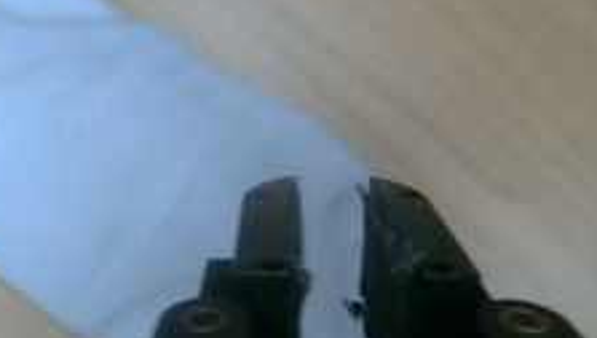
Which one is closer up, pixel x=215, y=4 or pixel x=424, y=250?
It looks like pixel x=424, y=250 is nearer.
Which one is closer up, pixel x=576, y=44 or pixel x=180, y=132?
It looks like pixel x=180, y=132 is nearer.
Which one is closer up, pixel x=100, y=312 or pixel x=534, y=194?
It looks like pixel x=100, y=312 is nearer.
